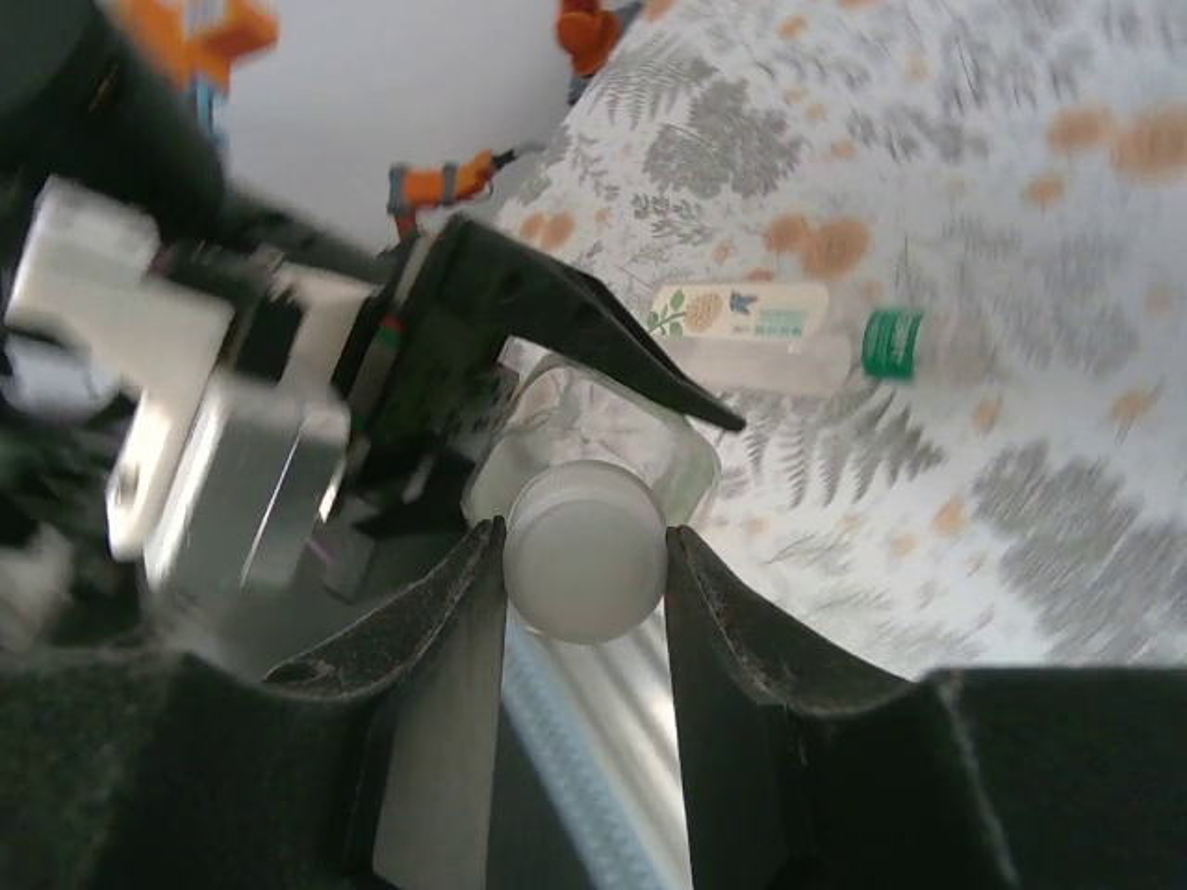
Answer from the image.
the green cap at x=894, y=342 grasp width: 2.6 centimeters
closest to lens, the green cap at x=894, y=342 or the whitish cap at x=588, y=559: the whitish cap
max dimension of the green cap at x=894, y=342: 3.7 centimeters
